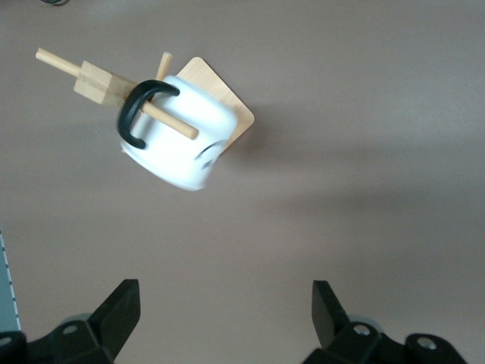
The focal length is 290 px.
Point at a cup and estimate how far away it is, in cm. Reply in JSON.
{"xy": [183, 161], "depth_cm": 28.1}
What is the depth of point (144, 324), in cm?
62.8
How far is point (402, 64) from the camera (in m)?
0.514
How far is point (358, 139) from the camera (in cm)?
53.8
